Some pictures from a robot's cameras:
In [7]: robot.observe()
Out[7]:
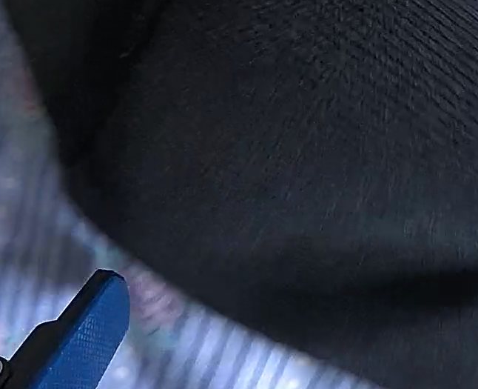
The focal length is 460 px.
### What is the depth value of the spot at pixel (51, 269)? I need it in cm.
12.6 centimeters.

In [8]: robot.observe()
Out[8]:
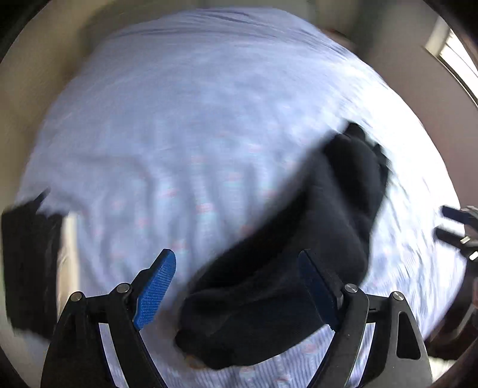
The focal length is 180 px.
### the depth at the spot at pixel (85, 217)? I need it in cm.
24.9 centimeters.

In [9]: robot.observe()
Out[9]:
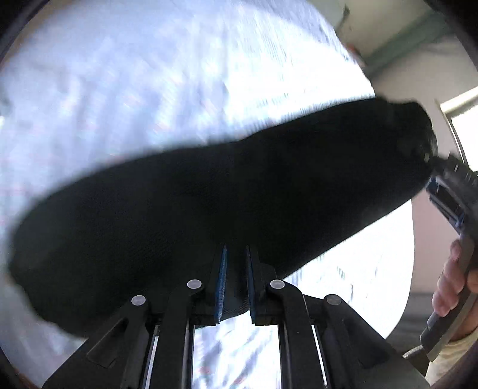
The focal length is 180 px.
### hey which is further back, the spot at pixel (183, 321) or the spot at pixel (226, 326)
The spot at pixel (226, 326).

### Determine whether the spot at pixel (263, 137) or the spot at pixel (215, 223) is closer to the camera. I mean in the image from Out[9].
The spot at pixel (215, 223).

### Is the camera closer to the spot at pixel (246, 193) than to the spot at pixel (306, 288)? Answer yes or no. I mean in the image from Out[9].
Yes.

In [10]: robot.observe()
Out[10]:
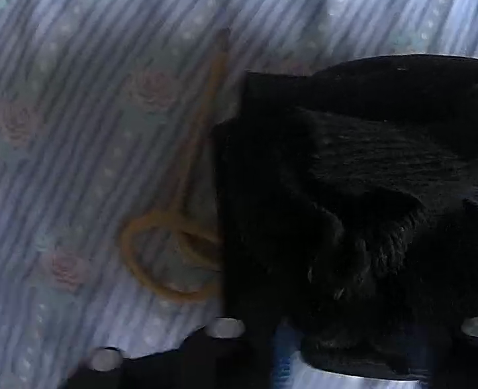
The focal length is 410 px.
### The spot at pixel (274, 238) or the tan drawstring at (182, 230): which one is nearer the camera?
The spot at pixel (274, 238).

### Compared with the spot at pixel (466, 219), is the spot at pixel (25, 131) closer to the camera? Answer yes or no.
No.

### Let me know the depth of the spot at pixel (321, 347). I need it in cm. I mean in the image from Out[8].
19.2 centimeters.

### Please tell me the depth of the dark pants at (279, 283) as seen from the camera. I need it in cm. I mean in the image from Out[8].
18.5 centimeters.

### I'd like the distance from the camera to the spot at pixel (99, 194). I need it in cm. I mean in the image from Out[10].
17.1 centimeters.

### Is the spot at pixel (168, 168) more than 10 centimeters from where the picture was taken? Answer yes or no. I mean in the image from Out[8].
Yes.

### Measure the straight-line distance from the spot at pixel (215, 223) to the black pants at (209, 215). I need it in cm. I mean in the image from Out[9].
1.0 centimeters.

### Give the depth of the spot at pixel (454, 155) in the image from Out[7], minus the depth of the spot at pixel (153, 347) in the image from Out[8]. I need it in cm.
-11.0 centimeters.

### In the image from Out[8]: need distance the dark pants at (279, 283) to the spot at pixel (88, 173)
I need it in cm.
38.3 centimeters.

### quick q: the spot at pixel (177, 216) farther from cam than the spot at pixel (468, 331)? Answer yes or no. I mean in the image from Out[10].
Yes.

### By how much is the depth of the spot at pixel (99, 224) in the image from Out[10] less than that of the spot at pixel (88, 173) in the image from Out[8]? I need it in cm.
10.7 centimeters.

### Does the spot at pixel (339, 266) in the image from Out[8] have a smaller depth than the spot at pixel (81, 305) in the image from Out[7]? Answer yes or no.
No.

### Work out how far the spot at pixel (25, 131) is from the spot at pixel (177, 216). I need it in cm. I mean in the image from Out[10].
7.9 centimeters.

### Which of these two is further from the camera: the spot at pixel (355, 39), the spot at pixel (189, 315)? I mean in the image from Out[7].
The spot at pixel (189, 315).

